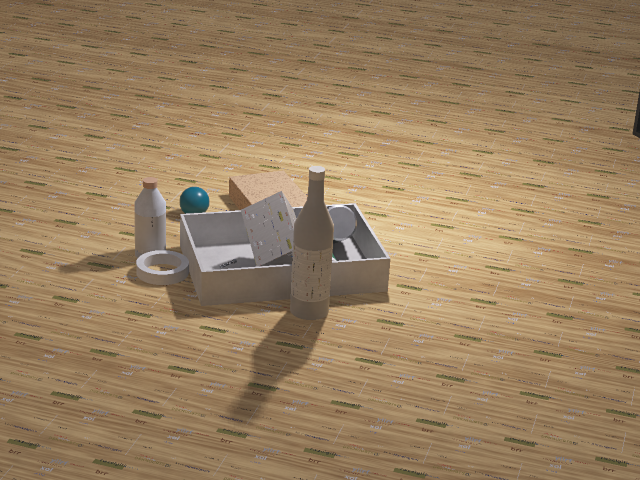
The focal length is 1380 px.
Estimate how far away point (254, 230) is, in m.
2.772
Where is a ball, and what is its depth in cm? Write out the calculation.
Position in the image: (194, 200)
Opposite edges: (179, 200), (209, 200)
Size in pixels = 209 - 179 = 30 px
Physical size ≈ 6.5 cm
Depth = focal length · physical size / size in pixels = 1380 · 6.5 / 30 = 299.0 cm
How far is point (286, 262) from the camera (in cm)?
272.0
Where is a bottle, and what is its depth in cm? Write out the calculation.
Position in the image: (149, 219)
Opposite edges: (150, 177), (150, 251)
Size in pixels = 251 - 177 = 74 px
Physical size ≈ 15.5 cm
Depth = focal length · physical size / size in pixels = 1380 · 15.5 / 74 = 289.1 cm
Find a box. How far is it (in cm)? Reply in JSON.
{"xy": [270, 230], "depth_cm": 275.6}
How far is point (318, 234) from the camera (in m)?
2.576
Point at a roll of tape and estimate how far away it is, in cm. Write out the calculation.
Position in the image: (162, 275)
Opposite edges: (136, 267), (188, 267)
Size in pixels = 188 - 136 = 52 px
Physical size ≈ 10.4 cm
Depth = focal length · physical size / size in pixels = 1380 · 10.4 / 52 = 276.0 cm
